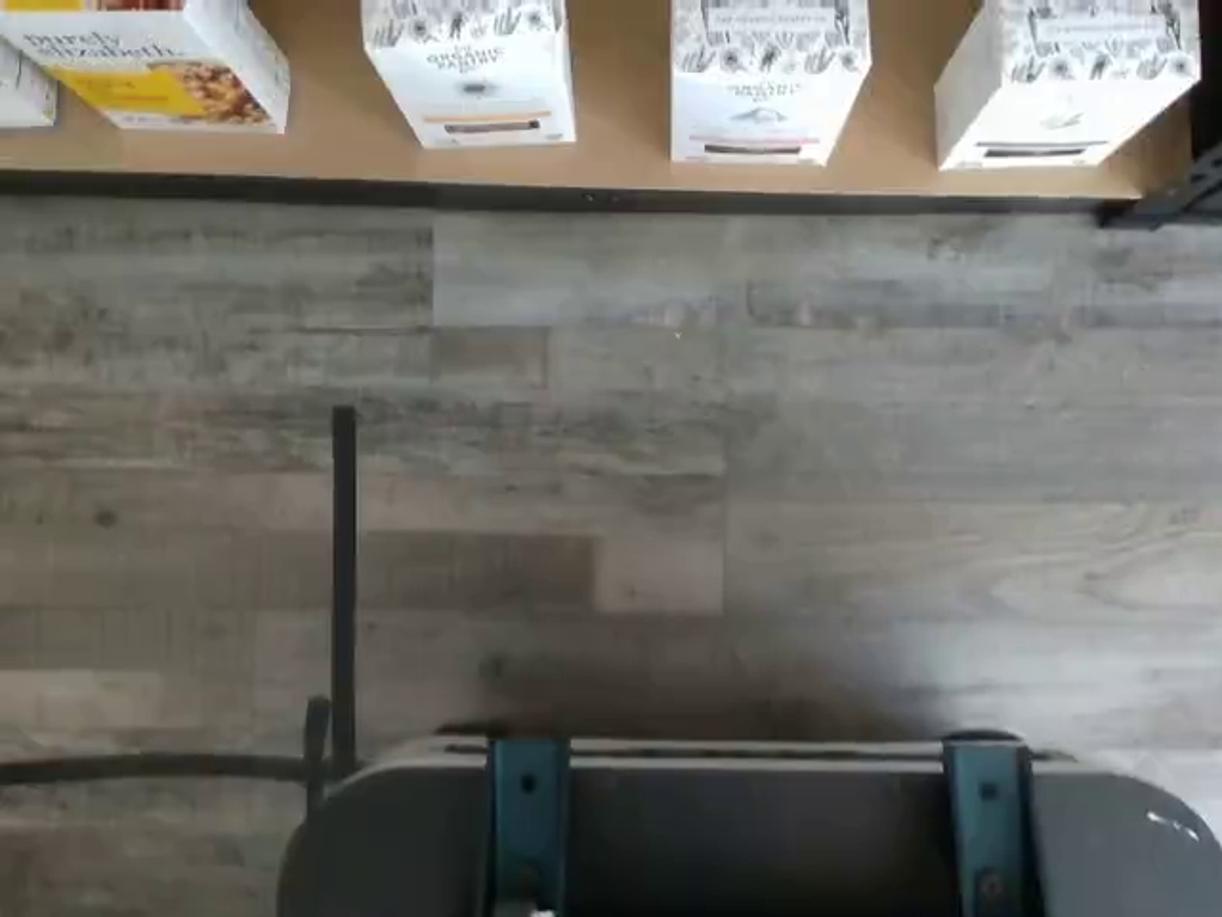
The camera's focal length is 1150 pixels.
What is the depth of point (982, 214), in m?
0.952
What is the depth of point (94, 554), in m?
0.956
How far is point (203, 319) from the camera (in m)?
0.965
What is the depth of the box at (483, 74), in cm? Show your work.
Real size ≈ 12.3 cm
Edges: (380, 74), (569, 74)
Size in pixels = 569 - 380 = 189 px
Distance = focal length × real size / size in pixels = 1150 × 12.3 / 189 = 74.8 cm
